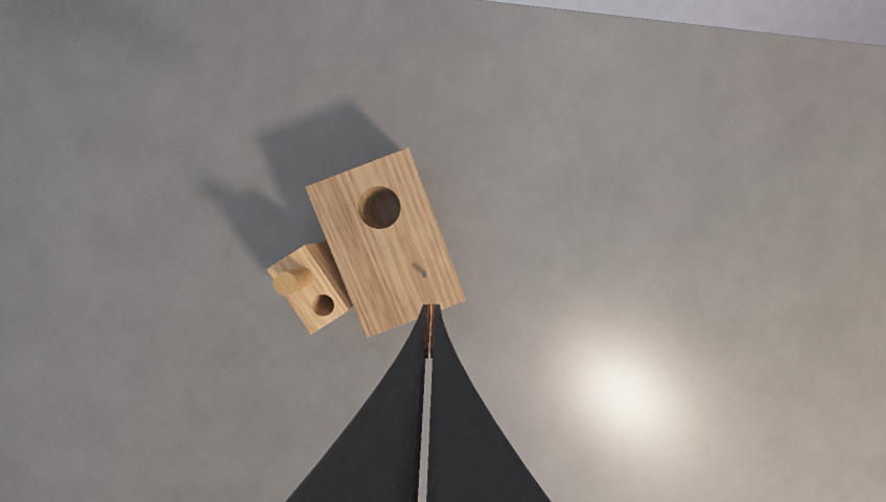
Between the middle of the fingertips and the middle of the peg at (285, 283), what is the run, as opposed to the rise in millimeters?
About 113 mm.

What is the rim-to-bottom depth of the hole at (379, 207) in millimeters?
About 60 mm.

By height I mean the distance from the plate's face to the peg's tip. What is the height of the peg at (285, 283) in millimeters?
About 36 mm.

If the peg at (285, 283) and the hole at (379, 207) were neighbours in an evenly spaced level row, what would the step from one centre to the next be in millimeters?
About 90 mm.

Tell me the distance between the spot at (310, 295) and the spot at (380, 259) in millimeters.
About 68 mm.

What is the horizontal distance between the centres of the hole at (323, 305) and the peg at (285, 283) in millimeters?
About 31 mm.

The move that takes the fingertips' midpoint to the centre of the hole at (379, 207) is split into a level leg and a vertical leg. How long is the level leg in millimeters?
About 69 mm.

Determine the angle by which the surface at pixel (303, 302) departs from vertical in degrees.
About 90°.

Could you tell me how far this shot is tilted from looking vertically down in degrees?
About 5°.

